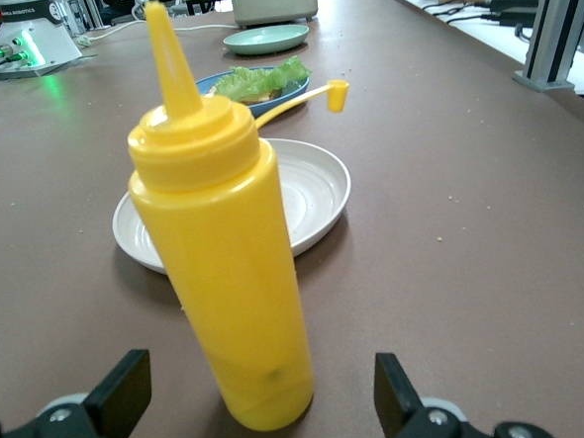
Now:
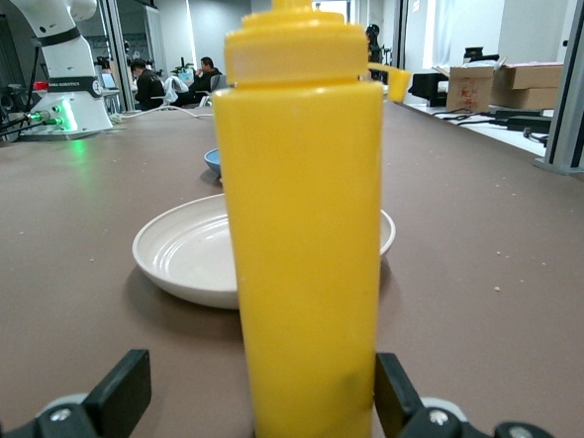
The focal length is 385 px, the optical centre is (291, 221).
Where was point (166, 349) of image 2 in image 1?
[153, 320]
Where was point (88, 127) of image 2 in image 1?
[56, 59]
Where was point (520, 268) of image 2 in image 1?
[466, 214]
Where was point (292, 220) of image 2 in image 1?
[203, 285]
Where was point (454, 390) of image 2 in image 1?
[383, 342]
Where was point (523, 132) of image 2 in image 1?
[514, 29]
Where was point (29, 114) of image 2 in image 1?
out of view
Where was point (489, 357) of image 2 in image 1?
[418, 310]
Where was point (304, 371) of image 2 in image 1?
[238, 369]
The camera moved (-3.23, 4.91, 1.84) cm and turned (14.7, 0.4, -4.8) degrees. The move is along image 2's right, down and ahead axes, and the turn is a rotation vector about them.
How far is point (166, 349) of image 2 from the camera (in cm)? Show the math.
Same point in image 1: (153, 320)
Lens distortion: small
Without the rotation = (153, 320) rotated by (-14.7, -0.4, 4.8) degrees = (122, 422)
Parallax in y = 422 - 349 = 73 px
Pixels from centre = 422 - 221 = 201 px
Depth = (focal length * move down - pixels from centre * move ahead) / parallax = (385 * 4.91 - 201 * 1.84) / 73 = (1890.35 - 369.84) / 73 = 1520.51 / 73 = 20.8 cm
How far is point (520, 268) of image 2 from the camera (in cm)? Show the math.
Same point in image 1: (466, 214)
Lens distortion: small
Without the rotation = (466, 214) rotated by (-14.7, -0.4, 4.8) degrees = (464, 330)
Parallax in y = 330 - 268 = 62 px
Pixels from centre = 330 - 221 = 109 px
Depth = (focal length * move down - pixels from centre * move ahead) / parallax = (385 * 4.91 - 109 * 1.84) / 62 = (1890.35 - 200.56) / 62 = 1689.79 / 62 = 27.3 cm
